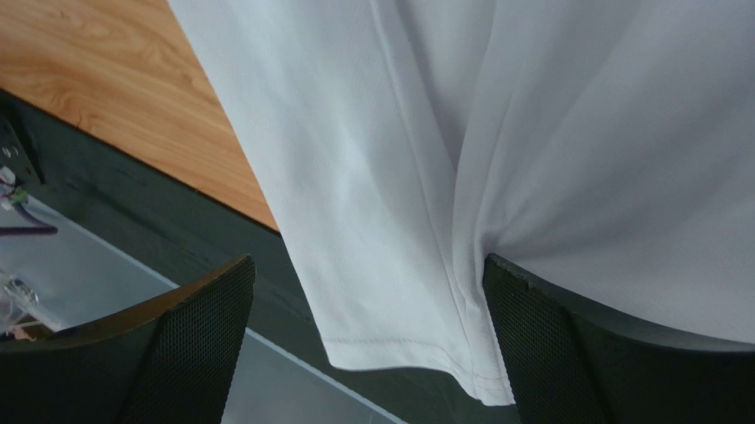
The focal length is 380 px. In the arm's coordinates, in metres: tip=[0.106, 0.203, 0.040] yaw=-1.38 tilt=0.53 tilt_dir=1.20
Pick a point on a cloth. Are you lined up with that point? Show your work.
Cloth: at (520, 128)
Where the gripper would land: (394, 223)
Error right in the picture ≈ 0.042 m
Error up in the picture ≈ 0.050 m
Picture right, in the arm's axes = (cos(yaw), sin(yaw)) = (cos(-1.38), sin(-1.38)) = (0.190, -0.982)
Picture up, in the arm's axes = (-sin(yaw), cos(yaw)) = (0.982, 0.190)
Move = error right * picture right + error up * picture up = 0.042 * (0.190, -0.982) + 0.050 * (0.982, 0.190) = (0.057, -0.032) m
Target = tip + move = (0.106, 0.203) + (0.057, -0.032) = (0.163, 0.171) m
Distance to move = sqrt(0.057^2 + (-0.032)^2) = 0.065 m
Lined up (within 0.02 m)? 0.065 >= 0.02, so no
